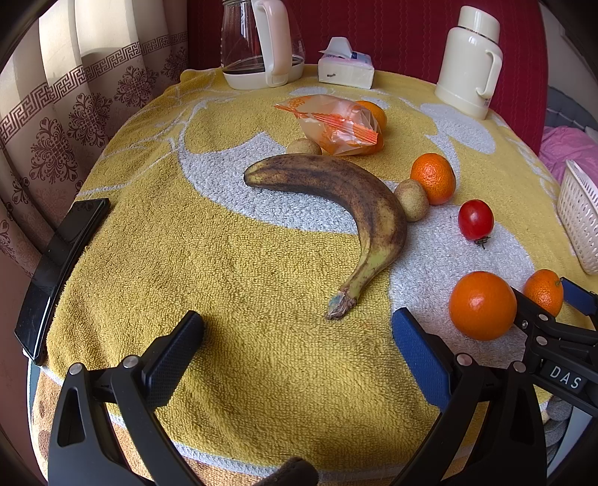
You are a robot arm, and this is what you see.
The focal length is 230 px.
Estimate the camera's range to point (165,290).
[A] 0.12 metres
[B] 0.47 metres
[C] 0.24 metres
A
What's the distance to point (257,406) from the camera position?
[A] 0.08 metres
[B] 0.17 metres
A
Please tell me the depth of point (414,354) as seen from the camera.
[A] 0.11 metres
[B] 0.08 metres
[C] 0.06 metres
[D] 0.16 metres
B
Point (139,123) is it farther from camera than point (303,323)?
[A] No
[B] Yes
B
